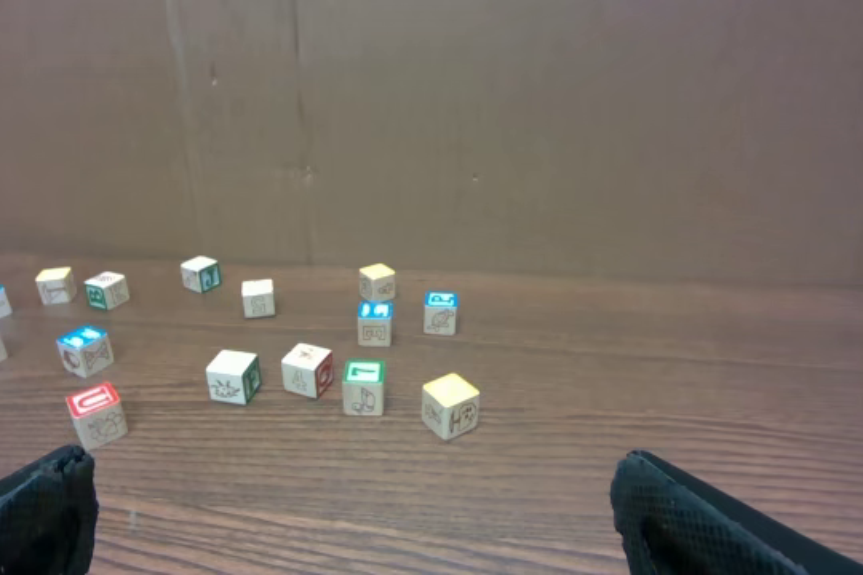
(1) Which way should I jog the tool to line it up with the blue-topped cube seen at (440, 301), left or right?
Solution: I'd say right.
(2) How far are the pincers' tips from the pale cube seen at (95, 404)?
Solution: 33.2 centimetres from the fingertips.
